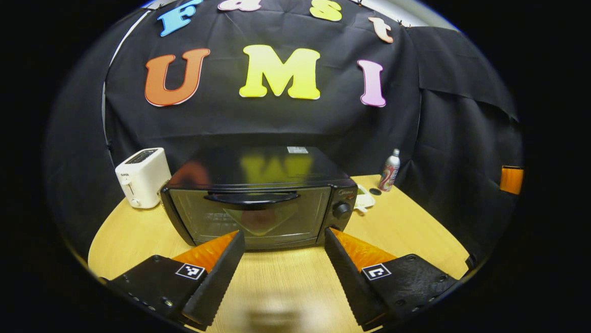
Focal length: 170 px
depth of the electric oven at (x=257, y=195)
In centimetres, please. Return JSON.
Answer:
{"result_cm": 20.9}
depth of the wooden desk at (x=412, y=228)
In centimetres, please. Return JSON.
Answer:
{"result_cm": 34.6}
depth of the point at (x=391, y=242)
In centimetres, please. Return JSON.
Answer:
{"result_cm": 30.8}
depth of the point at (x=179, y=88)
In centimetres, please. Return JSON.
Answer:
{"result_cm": 43.7}
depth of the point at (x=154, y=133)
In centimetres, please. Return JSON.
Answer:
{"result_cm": 45.5}
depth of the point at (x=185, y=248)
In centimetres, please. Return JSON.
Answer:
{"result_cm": 24.4}
